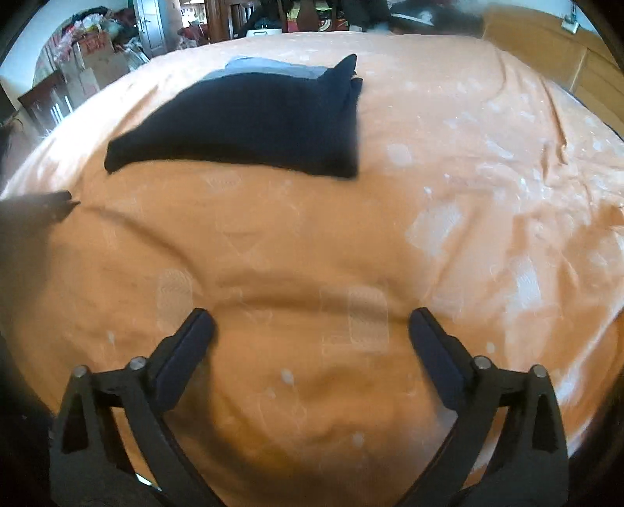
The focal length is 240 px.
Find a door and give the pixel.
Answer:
(150,23)

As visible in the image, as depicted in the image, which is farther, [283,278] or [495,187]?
[495,187]

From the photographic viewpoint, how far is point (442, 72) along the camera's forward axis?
15.51 inches

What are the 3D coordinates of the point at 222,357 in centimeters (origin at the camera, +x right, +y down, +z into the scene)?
(-4.5, 5.5, 10.8)

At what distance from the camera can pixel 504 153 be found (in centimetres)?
22.3

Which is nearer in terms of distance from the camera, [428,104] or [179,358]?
[179,358]

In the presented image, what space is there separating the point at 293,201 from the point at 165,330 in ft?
0.374

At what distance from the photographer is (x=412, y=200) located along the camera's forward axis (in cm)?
16.4

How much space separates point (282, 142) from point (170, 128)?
134mm

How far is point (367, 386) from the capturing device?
0.341 feet

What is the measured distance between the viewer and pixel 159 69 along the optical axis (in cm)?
53.9

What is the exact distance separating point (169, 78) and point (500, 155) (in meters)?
0.710

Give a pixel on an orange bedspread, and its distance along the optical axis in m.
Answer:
(448, 218), 0.156 m

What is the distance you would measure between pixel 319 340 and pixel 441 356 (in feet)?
0.197

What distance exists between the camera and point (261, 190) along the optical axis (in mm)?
164

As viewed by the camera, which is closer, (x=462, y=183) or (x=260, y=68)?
(x=462, y=183)

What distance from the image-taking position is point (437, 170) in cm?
18.7

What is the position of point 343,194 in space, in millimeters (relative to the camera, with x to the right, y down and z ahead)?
(23, -39, 166)

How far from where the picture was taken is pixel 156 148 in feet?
0.642
